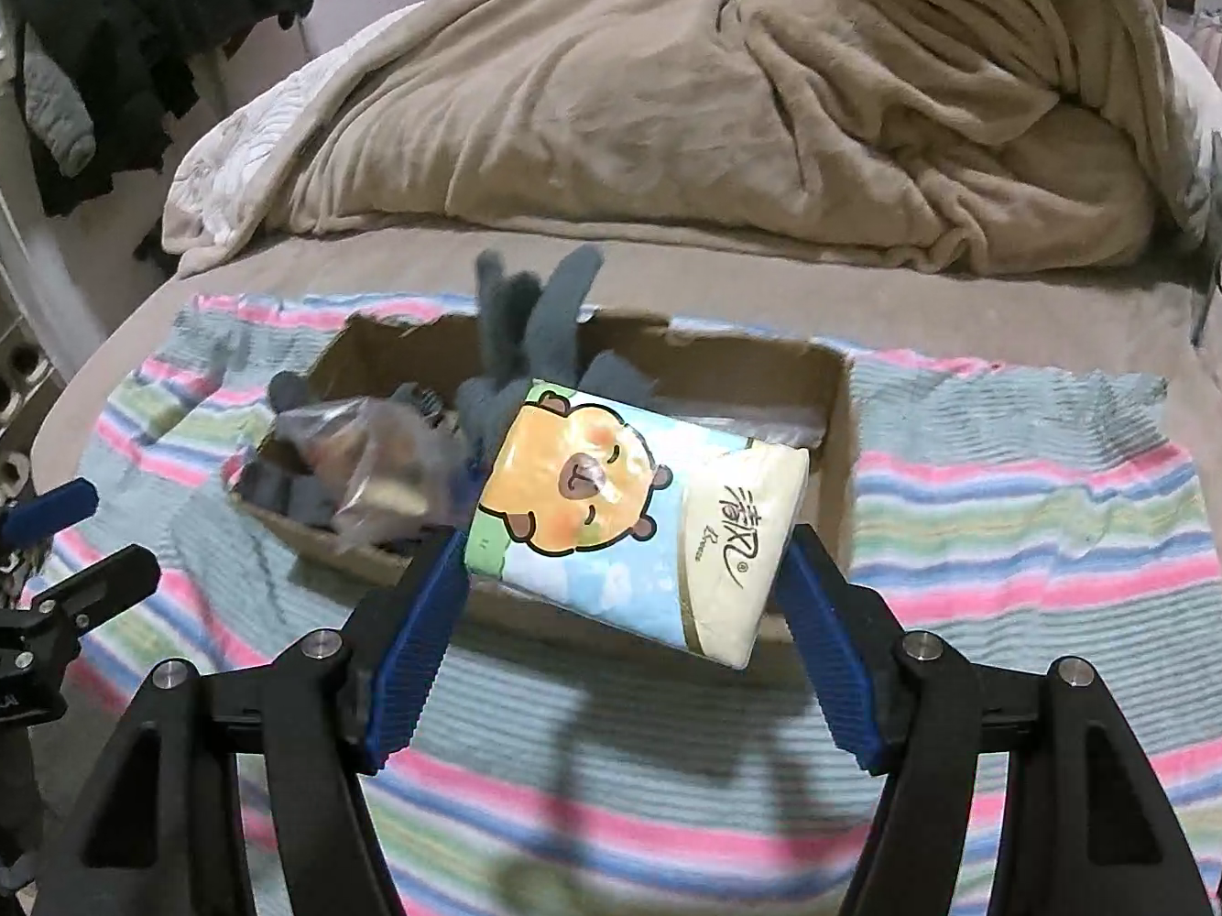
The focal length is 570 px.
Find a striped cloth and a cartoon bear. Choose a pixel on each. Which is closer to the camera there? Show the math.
Striped cloth: at (555, 827), depth: about 16.8 cm
Cartoon bear: at (571, 485), depth: about 11.2 cm
Depths: 11.2 < 16.8
Answer: cartoon bear
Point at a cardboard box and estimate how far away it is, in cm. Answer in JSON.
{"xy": [708, 368], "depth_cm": 24.1}
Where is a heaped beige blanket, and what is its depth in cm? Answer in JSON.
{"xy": [901, 62], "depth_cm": 34.7}
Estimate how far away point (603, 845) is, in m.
0.16
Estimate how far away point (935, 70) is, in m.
0.34
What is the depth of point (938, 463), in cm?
25.9
